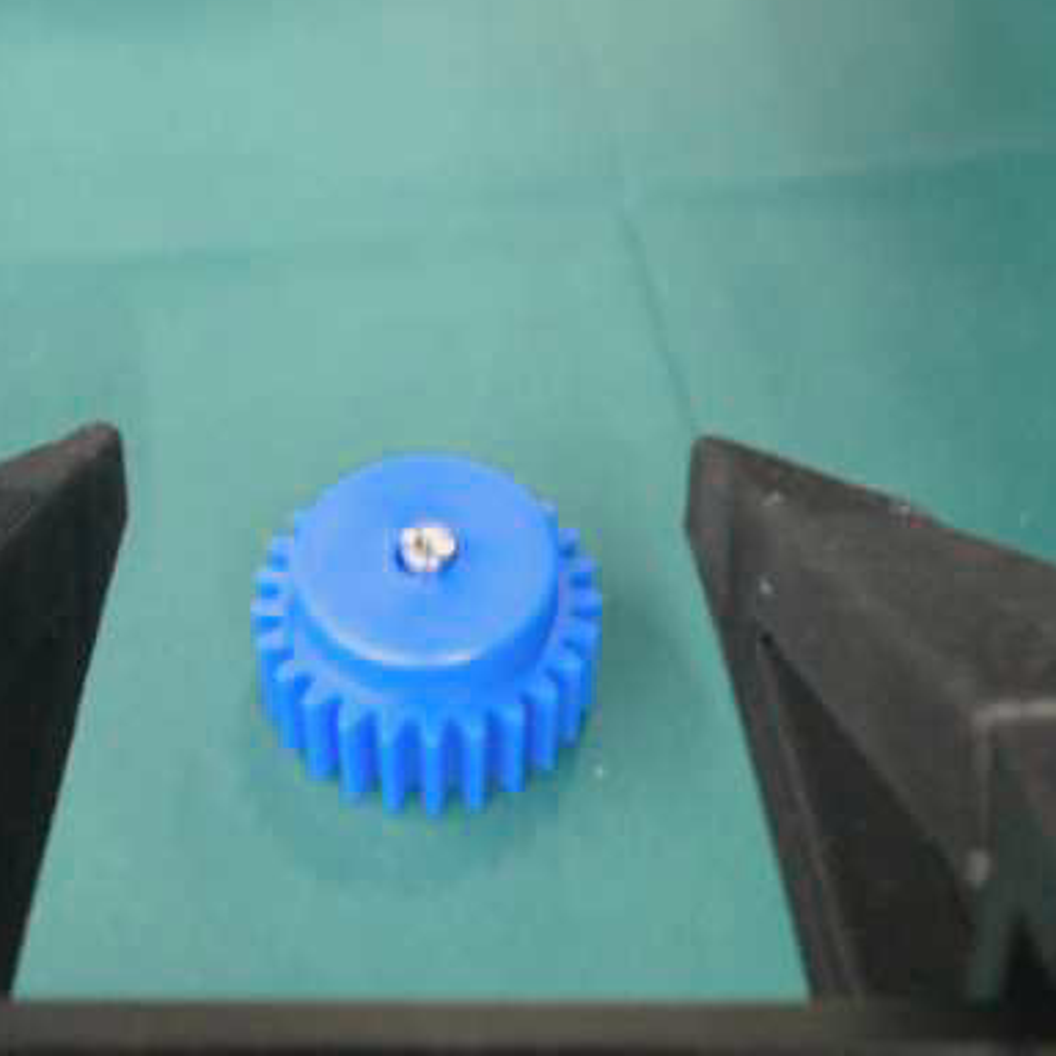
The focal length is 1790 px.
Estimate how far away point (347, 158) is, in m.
0.557
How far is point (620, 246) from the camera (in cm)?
52.9
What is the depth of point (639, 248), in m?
0.528
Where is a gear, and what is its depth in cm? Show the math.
Location: (430, 603)
Edges: (427, 457), (427, 809)
Size in the image = 809 - 457 = 352 px
Actual size ≈ 8.0 cm
Distance from the camera = focal length × actual size / size in the image = 1790 × 8.0 / 352 = 40.7 cm
